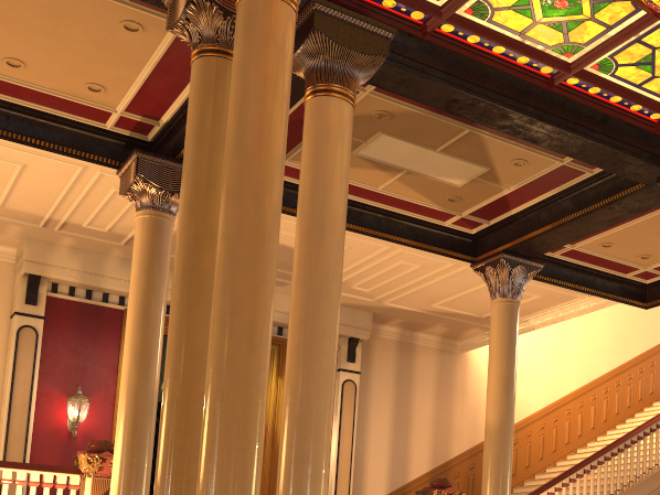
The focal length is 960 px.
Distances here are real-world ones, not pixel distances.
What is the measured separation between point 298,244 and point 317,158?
24.3 inches

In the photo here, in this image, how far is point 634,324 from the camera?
19.5 m

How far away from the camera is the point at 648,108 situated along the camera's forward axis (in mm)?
8590

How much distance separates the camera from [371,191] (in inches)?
435

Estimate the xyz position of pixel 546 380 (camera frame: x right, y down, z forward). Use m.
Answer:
(4.14, 2.46, 18.07)

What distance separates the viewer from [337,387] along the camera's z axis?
15.7 metres

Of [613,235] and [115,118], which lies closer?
[115,118]

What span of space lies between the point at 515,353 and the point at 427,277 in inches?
112

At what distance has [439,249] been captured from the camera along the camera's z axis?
11.8 meters

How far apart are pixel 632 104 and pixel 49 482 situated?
6719 mm

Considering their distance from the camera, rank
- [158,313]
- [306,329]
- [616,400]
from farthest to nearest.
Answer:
[616,400], [158,313], [306,329]

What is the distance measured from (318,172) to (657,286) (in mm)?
7539

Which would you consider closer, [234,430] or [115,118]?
[234,430]

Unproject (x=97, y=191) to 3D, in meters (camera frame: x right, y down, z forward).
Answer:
(-2.67, -0.58, 12.10)

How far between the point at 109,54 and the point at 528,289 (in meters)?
7.39

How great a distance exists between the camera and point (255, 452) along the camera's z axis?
5408mm

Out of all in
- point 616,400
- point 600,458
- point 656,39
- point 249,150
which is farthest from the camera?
point 616,400

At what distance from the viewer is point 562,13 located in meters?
7.57

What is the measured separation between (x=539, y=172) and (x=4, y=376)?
792cm

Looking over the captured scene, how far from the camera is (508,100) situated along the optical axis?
8365 millimetres

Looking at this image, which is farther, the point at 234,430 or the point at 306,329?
the point at 306,329

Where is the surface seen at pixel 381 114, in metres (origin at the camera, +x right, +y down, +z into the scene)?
(0.47, -1.19, 9.38)

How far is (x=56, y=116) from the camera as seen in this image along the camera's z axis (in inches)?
395
